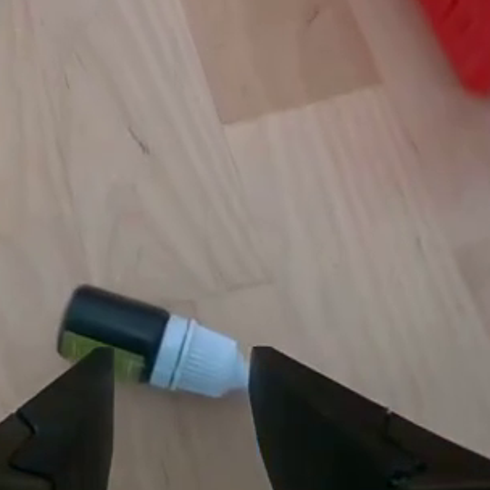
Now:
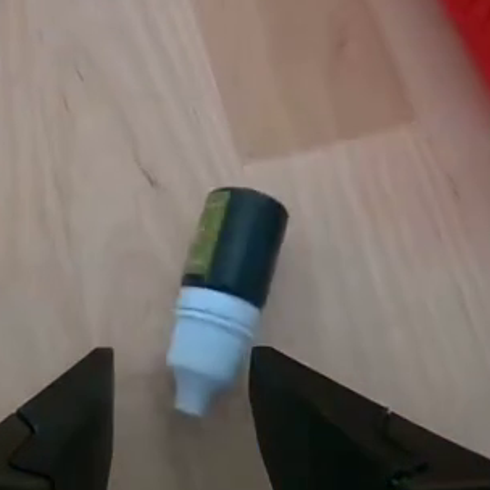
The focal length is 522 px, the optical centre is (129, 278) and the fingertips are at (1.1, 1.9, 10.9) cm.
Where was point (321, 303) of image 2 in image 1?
[294, 249]
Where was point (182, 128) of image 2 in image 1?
[169, 98]
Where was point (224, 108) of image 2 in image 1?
[207, 79]
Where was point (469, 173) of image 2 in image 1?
[427, 127]
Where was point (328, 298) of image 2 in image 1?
[299, 245]
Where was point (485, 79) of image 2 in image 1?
[441, 43]
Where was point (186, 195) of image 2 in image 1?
[173, 158]
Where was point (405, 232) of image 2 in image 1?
[368, 182]
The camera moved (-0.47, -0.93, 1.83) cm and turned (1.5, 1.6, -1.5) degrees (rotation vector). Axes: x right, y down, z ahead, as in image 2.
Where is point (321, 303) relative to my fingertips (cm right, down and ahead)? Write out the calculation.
In image 1: (294, 249)
Lens distortion: small
With the camera's turn undone = (294, 249) rotated by (-1.5, -1.6, 1.5) degrees = (278, 267)
Shift in x = 278 − 321 = -43 px
Pixels from centre = 278 − 129 = 149 px
Depth = (focal length × move right − pixels from centre × move ahead) ÷ shift = (522 × (-0.47) − 149 × 1.83) ÷ (-43) = (-245.34 − 272.67) ÷ (-43) = -518.01 ÷ (-43) = 12.0 cm
Right of the camera = (x − centre x) × depth ÷ focal length = (321 − 129) × 12.0 ÷ 522 = 4.4 cm
Down from the camera = (y − centre y) × depth ÷ focal length = (303 − 278) × 12.0 ÷ 522 = 0.6 cm
From the fingertips = (right, down, depth) − fingertips = (4.4, 0.6, 12.0) − (1.1, 1.9, 10.9) = (3.3, -1.3, 1.1) cm
Between the fingers? maybe
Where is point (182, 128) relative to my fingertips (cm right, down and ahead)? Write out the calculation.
In image 1: (169, 98)
Lens distortion: small
With the camera's turn undone = (169, 98) rotated by (-1.5, -1.6, 1.5) degrees = (159, 114)
Shift in x = 159 − 182 = -23 px
Pixels from centre = 159 − 129 = 30 px
Depth = (focal length × move right − pixels from centre × move ahead) ÷ shift = (522 × (-0.47) − 30 × 1.83) ÷ (-23) = (-245.34 − 54.9) ÷ (-23) = -300.24 ÷ (-23) = 13.1 cm
Right of the camera = (x − centre x) × depth ÷ focal length = (182 − 129) × 13.1 ÷ 522 = 1.3 cm
Down from the camera = (y − centre y) × depth ÷ focal length = (128 − 278) × 13.1 ÷ 522 = -3.8 cm
From the fingertips = (right, down, depth) − fingertips = (1.3, -3.8, 13.1) − (1.1, 1.9, 10.9) = (0.2, -5.7, 2.2) cm
Between the fingers? no
